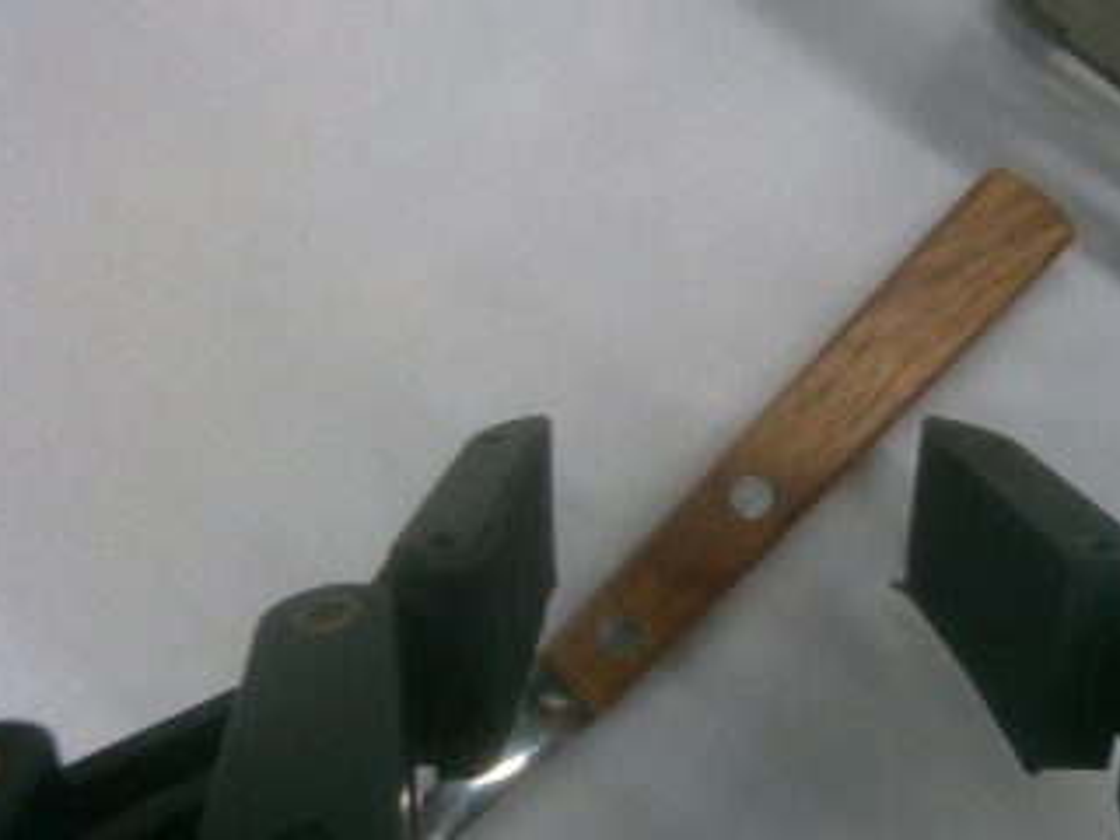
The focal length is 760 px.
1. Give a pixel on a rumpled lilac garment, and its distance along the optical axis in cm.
I don't see any rumpled lilac garment in this image.
2. Is there a wooden handle in view?
yes
